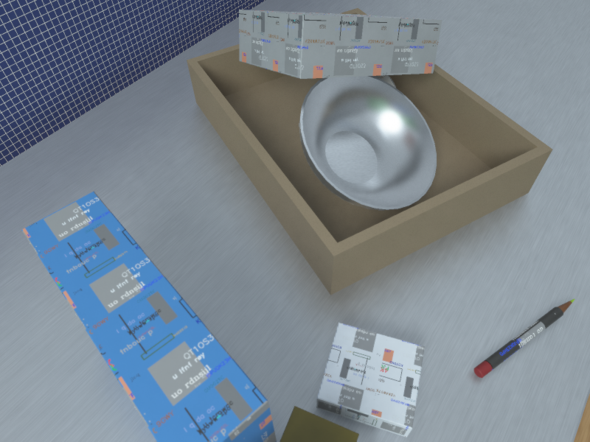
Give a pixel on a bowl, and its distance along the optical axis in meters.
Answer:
[367,142], 0.615 meters

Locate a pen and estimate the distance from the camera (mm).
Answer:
(521, 339), 450 mm

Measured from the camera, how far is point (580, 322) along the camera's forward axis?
1.548 ft

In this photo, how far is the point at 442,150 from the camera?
635mm

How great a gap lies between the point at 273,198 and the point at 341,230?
0.091 m

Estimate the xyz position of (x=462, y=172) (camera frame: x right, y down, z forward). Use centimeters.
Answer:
(22.4, -6.4, 60.7)

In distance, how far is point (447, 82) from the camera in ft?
2.032

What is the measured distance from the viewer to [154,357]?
28.8 centimetres

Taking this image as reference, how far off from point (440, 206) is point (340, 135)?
0.180 m

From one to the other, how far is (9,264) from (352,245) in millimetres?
401

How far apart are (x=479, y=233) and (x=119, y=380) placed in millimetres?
433

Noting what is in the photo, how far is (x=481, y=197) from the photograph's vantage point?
522 mm

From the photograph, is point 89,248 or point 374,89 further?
point 374,89

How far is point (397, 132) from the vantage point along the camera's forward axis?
61.5 cm

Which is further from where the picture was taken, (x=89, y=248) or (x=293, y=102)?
(x=293, y=102)

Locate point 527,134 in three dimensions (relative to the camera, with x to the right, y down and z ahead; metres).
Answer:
(0.279, -0.104, 0.545)

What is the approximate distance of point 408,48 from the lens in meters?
0.559

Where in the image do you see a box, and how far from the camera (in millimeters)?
(337,43), 505 millimeters

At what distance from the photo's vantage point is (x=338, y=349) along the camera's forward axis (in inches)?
16.85

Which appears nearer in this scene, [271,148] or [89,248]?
[89,248]
